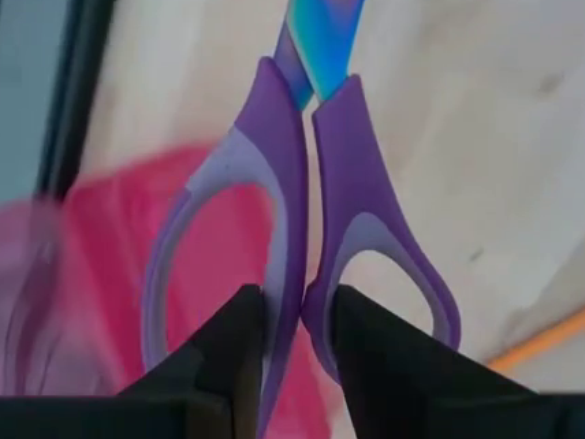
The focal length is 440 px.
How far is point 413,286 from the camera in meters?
0.259

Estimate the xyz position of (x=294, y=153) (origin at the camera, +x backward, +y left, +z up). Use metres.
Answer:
(-0.092, 0.000, 0.014)

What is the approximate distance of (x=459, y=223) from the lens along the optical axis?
244mm

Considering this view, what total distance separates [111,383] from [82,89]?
0.690ft

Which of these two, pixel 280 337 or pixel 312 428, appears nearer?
pixel 280 337

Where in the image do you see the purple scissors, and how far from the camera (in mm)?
(295,226), 95 mm

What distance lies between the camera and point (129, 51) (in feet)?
0.928

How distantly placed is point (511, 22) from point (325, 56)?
0.551 ft

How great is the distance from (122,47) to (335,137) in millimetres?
244

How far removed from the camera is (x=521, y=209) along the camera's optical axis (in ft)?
0.766

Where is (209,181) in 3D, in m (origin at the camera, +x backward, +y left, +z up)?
(-0.099, 0.019, 0.009)

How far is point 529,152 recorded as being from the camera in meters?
0.227

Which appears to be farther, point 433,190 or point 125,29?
point 125,29

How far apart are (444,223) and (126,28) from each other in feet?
0.754

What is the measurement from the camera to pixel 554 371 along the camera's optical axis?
24.6 centimetres

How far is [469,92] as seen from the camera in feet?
0.751

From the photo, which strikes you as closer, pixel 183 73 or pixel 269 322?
pixel 269 322

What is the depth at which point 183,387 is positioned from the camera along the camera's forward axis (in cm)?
5.9
